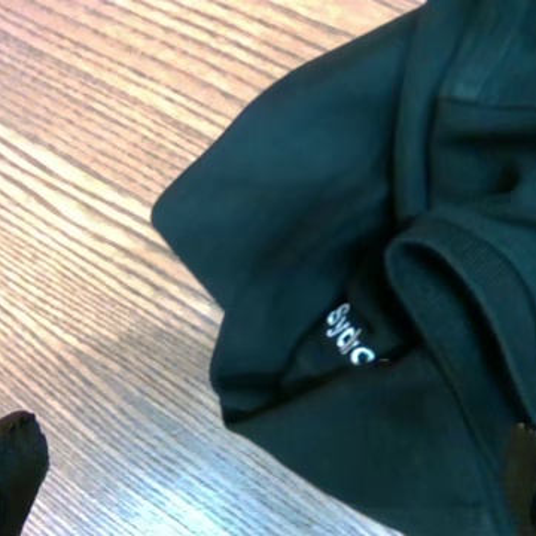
To line the tool tip up with the garment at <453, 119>, do you move up or down in the image?
Up from the camera's view.
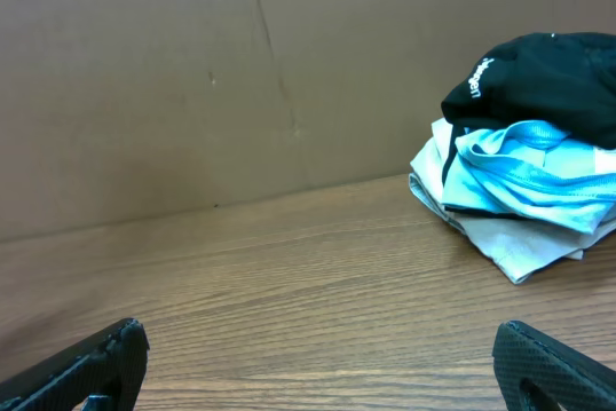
To line the tool tip up with the garment at <593, 83>, do you move up or down in the image?
Up from the camera's view.
